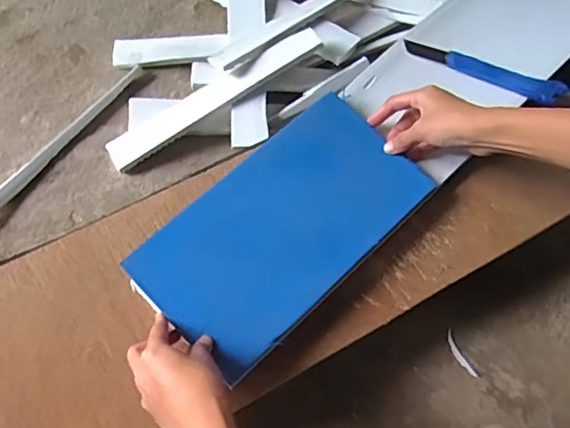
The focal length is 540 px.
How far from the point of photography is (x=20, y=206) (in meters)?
0.608

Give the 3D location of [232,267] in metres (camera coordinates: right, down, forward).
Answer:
(-0.050, 0.051, 0.514)

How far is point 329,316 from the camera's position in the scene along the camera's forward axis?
52.7cm

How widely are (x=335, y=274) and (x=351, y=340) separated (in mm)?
65

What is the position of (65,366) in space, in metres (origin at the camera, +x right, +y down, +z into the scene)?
(-0.200, 0.138, 0.487)

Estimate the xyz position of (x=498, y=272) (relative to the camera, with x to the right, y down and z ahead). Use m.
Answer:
(0.252, 0.069, 0.640)

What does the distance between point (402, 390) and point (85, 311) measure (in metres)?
0.330

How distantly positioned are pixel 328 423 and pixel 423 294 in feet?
0.535

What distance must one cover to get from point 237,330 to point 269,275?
0.061m

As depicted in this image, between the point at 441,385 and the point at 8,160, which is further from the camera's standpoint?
the point at 8,160

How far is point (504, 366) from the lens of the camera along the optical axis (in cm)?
57.6

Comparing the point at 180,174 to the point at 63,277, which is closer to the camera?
the point at 63,277

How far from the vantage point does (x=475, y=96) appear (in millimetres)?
615

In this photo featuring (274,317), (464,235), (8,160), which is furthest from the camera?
(8,160)

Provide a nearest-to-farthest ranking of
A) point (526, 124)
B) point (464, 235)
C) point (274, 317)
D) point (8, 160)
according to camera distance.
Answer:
point (526, 124) < point (274, 317) < point (464, 235) < point (8, 160)

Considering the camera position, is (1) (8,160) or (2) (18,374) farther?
(1) (8,160)

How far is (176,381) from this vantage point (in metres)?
0.391

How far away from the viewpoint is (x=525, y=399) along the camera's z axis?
22.07 inches

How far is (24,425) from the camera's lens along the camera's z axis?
1.526ft

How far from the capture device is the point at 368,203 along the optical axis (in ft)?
1.809

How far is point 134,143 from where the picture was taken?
0.639 meters

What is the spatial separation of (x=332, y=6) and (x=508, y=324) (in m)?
0.450

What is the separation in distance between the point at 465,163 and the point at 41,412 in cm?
47.5
